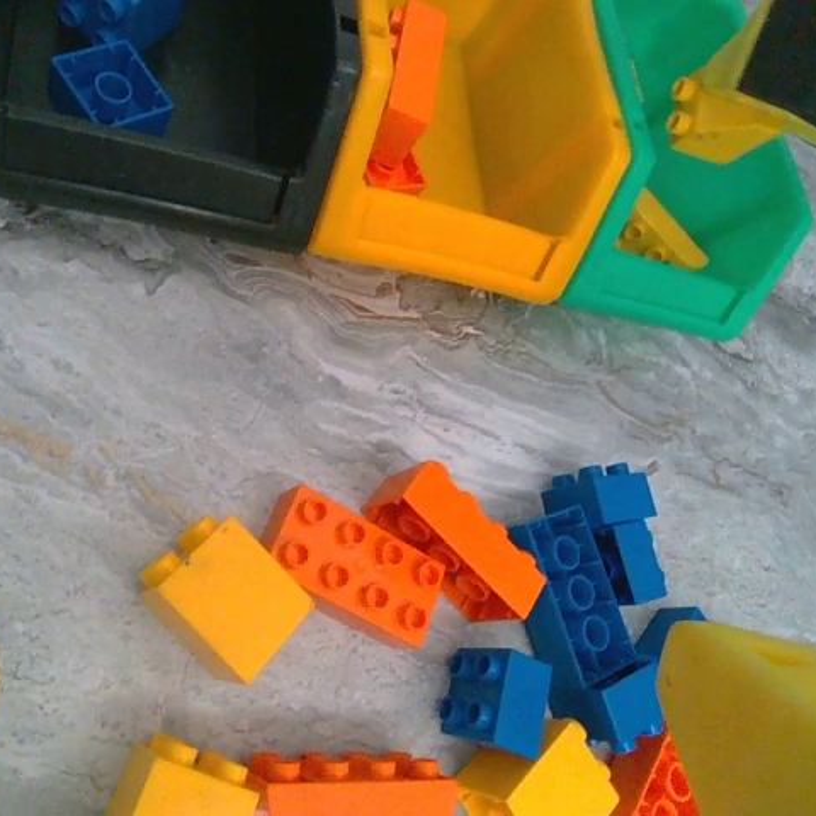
Operator: If the photo is rotated 180 degrees, on which side of the orange brick at x=369, y=578 does the blue lego at x=498, y=696 appear, right or left?
[A] right
[B] left
Robot: B
Operator: If a robot asked for the item further right, in the camera's view, chose wrongly, which did it take, the yellow brick at x=226, y=599 or the orange brick at x=369, y=578?
[A] the orange brick
[B] the yellow brick
Robot: B
Operator: If the left half of the photo were blacked out, could you still see the yellow brick at x=226, y=599?
[A] no
[B] yes
Robot: A
Operator: After giving the photo a quarter turn to the right, is the gripper below or above the blue lego at x=498, y=696?
[A] above
[B] below
Robot: A
